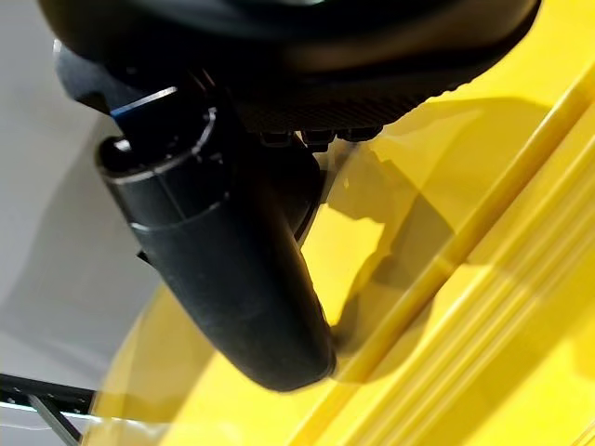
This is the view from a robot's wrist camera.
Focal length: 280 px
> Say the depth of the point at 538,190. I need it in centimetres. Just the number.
9.2
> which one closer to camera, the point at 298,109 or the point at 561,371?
point at 298,109
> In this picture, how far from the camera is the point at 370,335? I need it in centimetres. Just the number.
10.2
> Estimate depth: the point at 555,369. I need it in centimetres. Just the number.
8.6
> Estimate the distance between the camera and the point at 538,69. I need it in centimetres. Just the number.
10.6
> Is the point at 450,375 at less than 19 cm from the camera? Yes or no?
yes
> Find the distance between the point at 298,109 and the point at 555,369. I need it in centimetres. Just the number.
10.9
